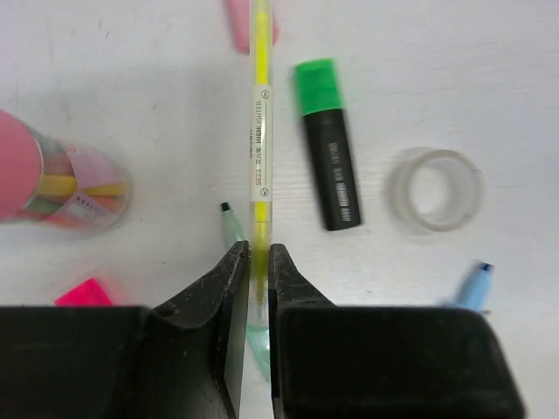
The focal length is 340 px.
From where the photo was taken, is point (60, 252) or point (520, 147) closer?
point (60, 252)

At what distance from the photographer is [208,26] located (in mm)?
222

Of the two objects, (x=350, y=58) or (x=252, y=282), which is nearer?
(x=252, y=282)

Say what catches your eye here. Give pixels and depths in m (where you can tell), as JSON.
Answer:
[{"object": "clear tape ring", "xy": [436, 188]}, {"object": "pink-capped glue stick", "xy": [61, 179], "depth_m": 0.138}, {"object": "green-capped black highlighter", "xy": [329, 140], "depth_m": 0.208}, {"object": "pink eraser", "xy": [238, 19], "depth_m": 0.213}, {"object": "thin yellow pencil", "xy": [259, 114], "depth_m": 0.134}, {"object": "blue pen", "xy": [472, 285], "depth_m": 0.219}]

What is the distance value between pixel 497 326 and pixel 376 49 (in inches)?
7.94

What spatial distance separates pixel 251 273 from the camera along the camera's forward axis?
138 millimetres

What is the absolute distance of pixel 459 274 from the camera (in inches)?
8.83

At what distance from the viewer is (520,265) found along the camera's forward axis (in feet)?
0.746

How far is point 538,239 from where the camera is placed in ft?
0.751

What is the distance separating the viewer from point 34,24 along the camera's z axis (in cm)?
21.5

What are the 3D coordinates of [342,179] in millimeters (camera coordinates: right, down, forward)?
(43, -20, 209)

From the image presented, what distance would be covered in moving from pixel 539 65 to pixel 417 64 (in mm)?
87

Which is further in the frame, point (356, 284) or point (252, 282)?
point (356, 284)

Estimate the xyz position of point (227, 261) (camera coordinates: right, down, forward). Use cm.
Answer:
(-1.6, 1.7, 11.9)

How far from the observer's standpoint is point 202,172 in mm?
217

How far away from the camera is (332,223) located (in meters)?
0.211

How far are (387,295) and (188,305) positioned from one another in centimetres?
17.2

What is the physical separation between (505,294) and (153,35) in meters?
0.287
